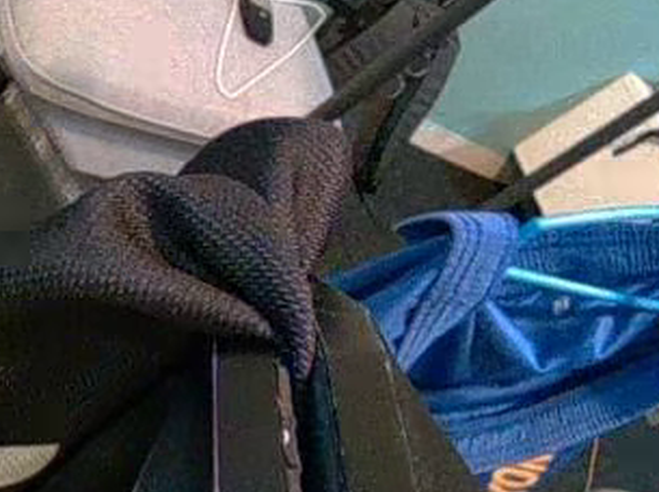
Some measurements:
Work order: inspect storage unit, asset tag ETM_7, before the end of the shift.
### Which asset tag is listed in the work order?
The asset tag listed is ETM_7.

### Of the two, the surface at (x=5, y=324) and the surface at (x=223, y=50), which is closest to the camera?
The surface at (x=5, y=324).

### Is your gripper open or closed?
Closed on the dark fabric

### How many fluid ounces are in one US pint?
16 fluid ounces

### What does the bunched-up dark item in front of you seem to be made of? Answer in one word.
Fabric

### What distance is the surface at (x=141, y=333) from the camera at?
Approximately 0.090m.

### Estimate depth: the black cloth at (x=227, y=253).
Approximately 0.090m.

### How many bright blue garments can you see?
I can see one bright blue garment.

